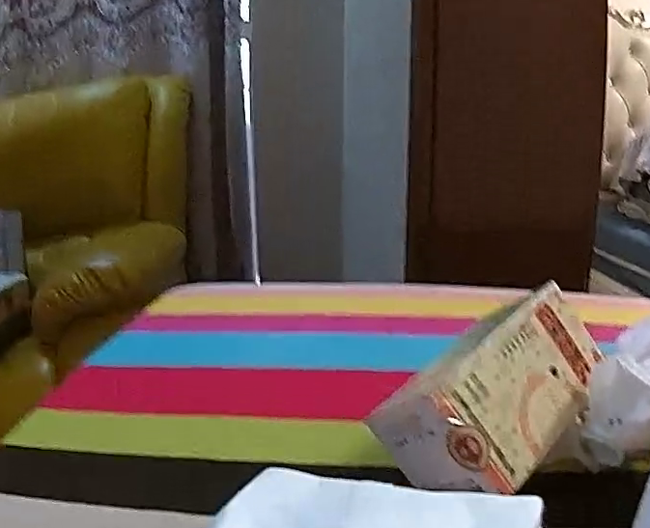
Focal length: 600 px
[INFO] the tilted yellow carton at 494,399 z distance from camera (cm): 22
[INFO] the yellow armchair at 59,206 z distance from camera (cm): 143
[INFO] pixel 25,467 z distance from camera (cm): 29
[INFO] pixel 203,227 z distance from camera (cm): 177
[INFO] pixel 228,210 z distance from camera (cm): 179
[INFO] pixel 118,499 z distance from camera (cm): 26
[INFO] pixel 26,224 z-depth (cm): 143
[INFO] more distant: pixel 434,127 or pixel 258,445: pixel 434,127
